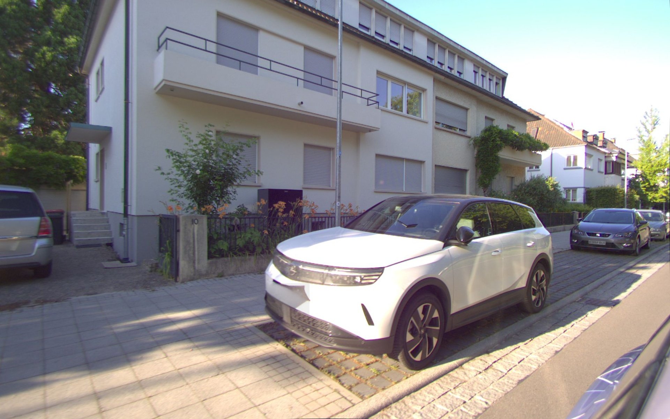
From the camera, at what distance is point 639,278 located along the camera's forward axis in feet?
24.2

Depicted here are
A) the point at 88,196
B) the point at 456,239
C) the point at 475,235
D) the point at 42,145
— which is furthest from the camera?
the point at 42,145

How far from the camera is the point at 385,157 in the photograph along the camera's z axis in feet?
45.1

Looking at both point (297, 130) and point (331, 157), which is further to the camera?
point (331, 157)

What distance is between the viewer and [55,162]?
1617 cm

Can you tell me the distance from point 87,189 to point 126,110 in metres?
9.19

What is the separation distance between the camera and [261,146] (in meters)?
10.2

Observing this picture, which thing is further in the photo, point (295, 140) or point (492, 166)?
point (492, 166)

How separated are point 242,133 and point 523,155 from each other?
56.9 feet

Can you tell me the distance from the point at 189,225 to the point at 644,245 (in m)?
15.7

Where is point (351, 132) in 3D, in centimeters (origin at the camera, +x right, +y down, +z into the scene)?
(75, -255, 1252)

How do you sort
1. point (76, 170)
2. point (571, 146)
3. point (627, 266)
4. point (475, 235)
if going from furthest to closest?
point (571, 146)
point (76, 170)
point (627, 266)
point (475, 235)

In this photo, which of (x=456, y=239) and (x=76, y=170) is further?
(x=76, y=170)

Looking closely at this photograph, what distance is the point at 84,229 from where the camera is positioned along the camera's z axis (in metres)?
10.6

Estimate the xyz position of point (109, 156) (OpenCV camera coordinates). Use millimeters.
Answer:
(-7129, -1507, 11156)

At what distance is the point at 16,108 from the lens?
19.3m

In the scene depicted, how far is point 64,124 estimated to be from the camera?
22820 mm

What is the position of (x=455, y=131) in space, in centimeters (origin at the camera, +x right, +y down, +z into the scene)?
(615, -350, 1708)

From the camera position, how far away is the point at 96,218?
11090 millimetres

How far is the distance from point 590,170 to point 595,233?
1055 inches

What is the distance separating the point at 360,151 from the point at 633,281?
325 inches

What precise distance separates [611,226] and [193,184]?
12.3m

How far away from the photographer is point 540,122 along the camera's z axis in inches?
1428
